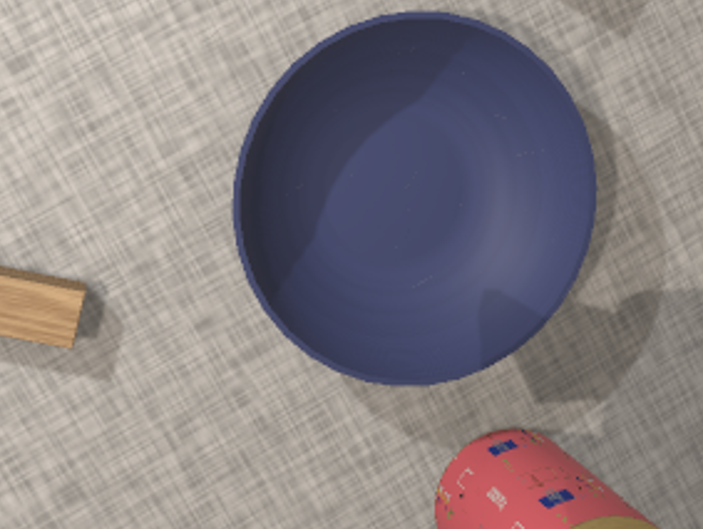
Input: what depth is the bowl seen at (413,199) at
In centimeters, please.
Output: 49.1 cm.
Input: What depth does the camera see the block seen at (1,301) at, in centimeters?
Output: 43.8 cm.
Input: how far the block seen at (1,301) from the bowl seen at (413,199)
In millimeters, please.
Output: 189 mm.
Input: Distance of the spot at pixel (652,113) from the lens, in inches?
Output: 20.3 in.
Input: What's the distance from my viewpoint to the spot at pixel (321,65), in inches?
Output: 17.5 in.
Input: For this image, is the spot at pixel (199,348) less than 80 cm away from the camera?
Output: Yes.
